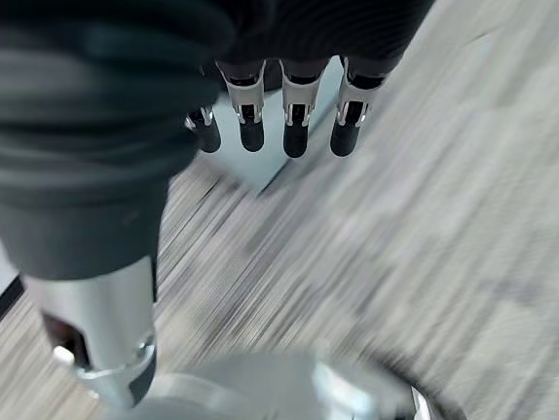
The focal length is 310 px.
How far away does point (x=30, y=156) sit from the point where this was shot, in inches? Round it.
~2 in
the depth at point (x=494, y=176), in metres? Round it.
~0.63 m
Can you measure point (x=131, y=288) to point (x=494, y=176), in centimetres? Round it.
~74 cm
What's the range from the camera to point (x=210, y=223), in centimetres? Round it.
~86 cm
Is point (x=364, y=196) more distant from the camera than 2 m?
no
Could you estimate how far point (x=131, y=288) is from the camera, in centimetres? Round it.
~6 cm
